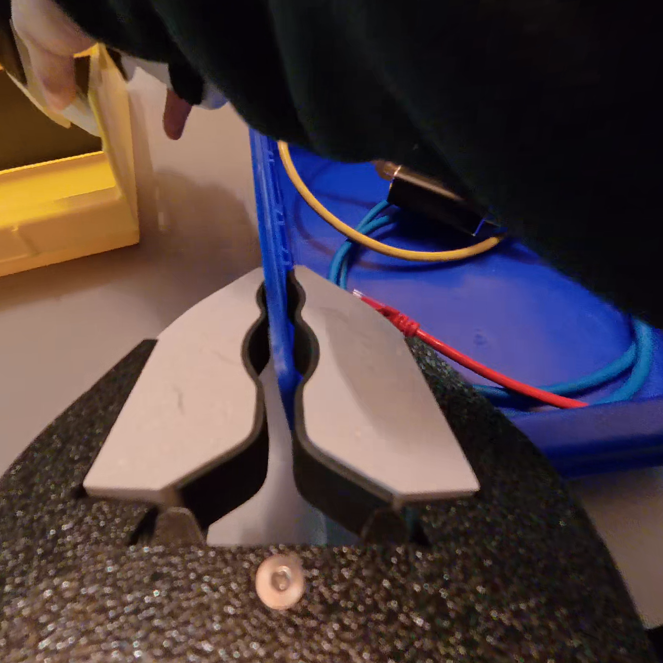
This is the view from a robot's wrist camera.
How far off is the spot at pixel [634, 287] from whoever took this picture?
1) 23.2 cm
2) 11.2 cm
3) 48.2 cm
4) 5.4 cm
Answer: 4
Please identify which of the spot at pixel [316, 531] and the spot at pixel [232, 150] is nearest the camera.
1) the spot at pixel [316, 531]
2) the spot at pixel [232, 150]
Answer: 1
Estimate the distance from the camera to the spot at pixel [227, 85].
1) 27.0 cm
2) 13.7 cm
3) 3.5 cm
4) 6.9 cm
Answer: 4
Between the spot at pixel [237, 38] and the spot at pixel [316, 531], what's the distance?
1) 17.1 cm
2) 35.5 cm
3) 8.2 cm
4) 73.7 cm
Answer: 1
I'd like the distance from the camera to the spot at pixel [248, 496].
1) 27.5 cm
2) 14.4 cm
3) 7.5 cm
Answer: 3
